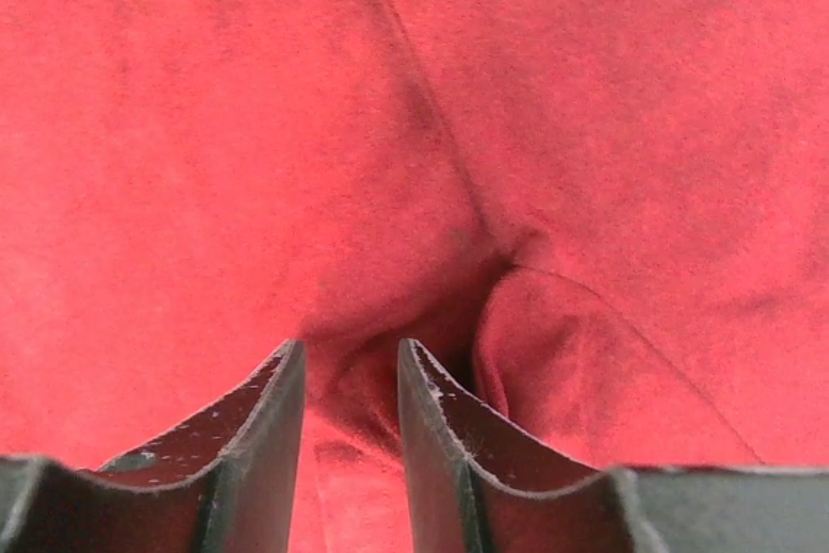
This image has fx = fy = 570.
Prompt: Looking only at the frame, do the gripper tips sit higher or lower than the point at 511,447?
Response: higher

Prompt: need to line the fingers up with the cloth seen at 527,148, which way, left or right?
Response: right

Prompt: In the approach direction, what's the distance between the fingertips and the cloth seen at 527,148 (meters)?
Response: 0.029

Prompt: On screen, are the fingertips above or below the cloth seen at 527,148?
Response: below

